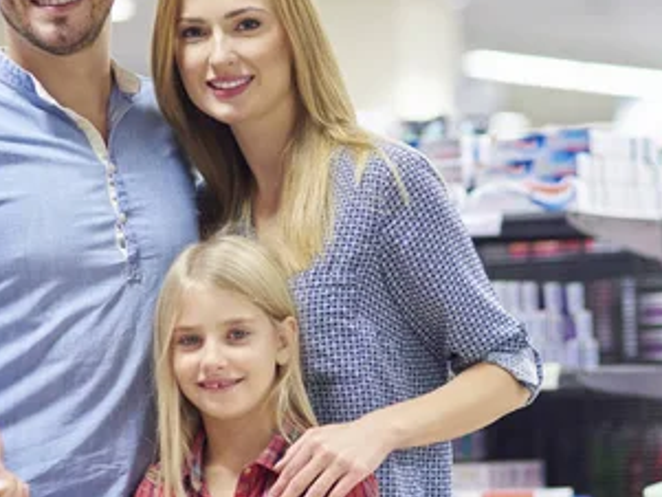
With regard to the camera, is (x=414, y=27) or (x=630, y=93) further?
(x=630, y=93)

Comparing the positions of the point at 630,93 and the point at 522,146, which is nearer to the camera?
the point at 522,146

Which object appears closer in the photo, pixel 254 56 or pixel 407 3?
pixel 254 56

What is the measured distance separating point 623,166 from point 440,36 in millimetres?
7228

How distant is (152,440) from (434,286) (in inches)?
16.8

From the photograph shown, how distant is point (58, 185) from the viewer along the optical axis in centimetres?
219

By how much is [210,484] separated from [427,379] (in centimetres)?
35

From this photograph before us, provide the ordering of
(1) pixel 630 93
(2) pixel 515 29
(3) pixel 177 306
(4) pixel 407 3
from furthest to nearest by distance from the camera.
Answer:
(1) pixel 630 93 > (2) pixel 515 29 > (4) pixel 407 3 > (3) pixel 177 306

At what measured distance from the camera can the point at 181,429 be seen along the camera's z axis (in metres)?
2.14

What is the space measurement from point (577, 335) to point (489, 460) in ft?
1.46

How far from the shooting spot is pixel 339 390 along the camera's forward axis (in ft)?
7.14

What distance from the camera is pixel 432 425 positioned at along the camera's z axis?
2.11 metres

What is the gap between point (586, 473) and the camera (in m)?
4.36

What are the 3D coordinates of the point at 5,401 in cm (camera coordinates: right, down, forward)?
(-42, 20, 213)

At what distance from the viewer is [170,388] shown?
2128 millimetres

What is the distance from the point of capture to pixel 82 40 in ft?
7.33

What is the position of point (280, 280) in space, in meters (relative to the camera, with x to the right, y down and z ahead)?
(-0.07, 0.04, 2.15)

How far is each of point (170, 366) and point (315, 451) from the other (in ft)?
0.82

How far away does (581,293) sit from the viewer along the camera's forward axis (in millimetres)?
4365

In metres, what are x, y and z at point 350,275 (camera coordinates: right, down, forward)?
(0.03, 0.04, 2.19)

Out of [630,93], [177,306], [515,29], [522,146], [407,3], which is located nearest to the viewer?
[177,306]

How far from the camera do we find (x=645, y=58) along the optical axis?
1694cm

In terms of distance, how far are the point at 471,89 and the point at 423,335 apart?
15.2 m
